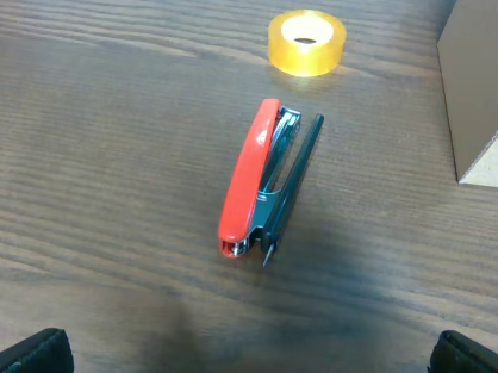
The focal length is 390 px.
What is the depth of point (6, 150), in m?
0.24
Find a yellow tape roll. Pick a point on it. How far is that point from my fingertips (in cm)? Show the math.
Where the fingertips would meet: pixel (245, 351), depth: about 9.5 cm
Yellow tape roll: pixel (307, 32), depth: about 28.3 cm
Forward = object depth - fingertip depth = 28.3 - 9.5 = 18.8 cm
Right of the fingertips: about 4.4 cm
Down from the fingertips: about -16.7 cm
Total distance = sqrt(forward^2 + right^2 + down^2) = sqrt(18.8^2 + 4.4^2 + (-16.7)^2) = 25.5 cm
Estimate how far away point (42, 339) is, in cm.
8.8
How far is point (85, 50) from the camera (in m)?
0.29
